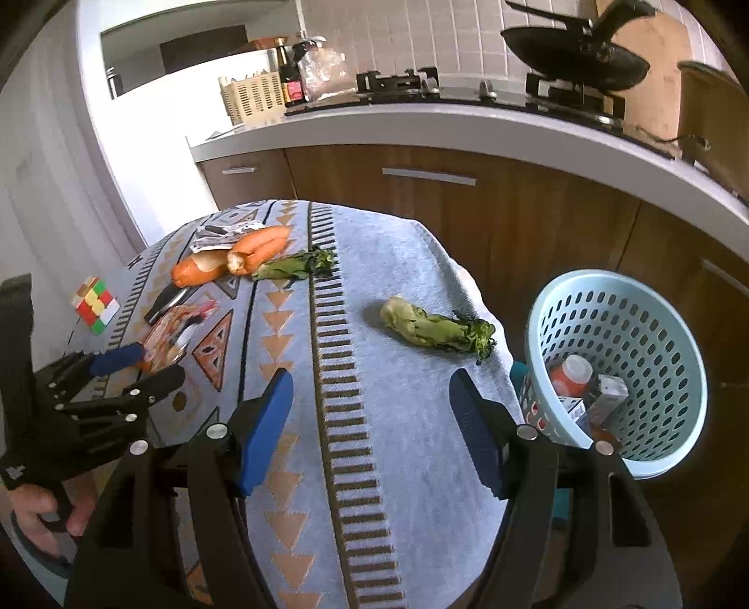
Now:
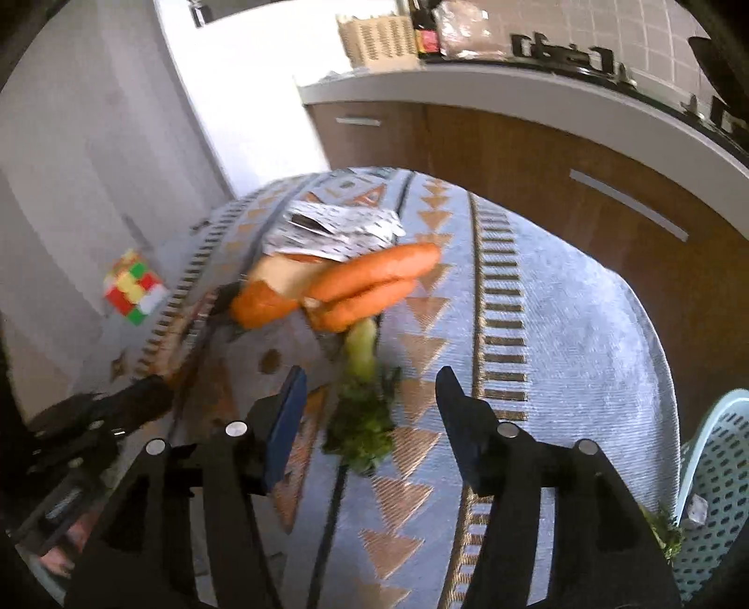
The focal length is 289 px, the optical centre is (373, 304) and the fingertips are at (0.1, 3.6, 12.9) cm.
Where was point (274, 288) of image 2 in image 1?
[200, 268]
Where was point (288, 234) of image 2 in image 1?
[204, 239]
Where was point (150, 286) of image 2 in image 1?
[108, 301]
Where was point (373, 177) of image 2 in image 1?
[250, 207]
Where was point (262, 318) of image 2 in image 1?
[198, 281]
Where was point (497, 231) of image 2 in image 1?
[322, 215]
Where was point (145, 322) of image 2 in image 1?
[106, 330]
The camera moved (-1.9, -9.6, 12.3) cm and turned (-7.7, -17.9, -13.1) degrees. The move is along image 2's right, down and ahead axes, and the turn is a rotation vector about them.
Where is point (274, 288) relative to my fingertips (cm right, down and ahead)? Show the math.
Match in image 1: (200, 268)
Lens distortion: too large to triangulate
Depth ≈ 17.1 cm
Right of the camera ≈ -6.1 cm
Down from the camera ≈ -1.0 cm
From the fingertips = (right, down, depth) - fingertips = (-6.1, -1.0, 17.1) - (0.1, 3.6, 12.9) = (-6.2, -4.6, 4.2) cm
Between the fingers? no
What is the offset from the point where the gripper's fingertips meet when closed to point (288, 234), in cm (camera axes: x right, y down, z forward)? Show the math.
Match in image 1: (204, 239)
Lens distortion: too large to triangulate
Depth ≈ 16.8 cm
Right of the camera ≈ -5.2 cm
Down from the camera ≈ -4.3 cm
From the fingertips = (right, down, depth) - fingertips = (-5.2, -4.3, 16.8) - (0.1, 3.6, 12.9) = (-5.3, -7.9, 3.9) cm
Between the fingers? no
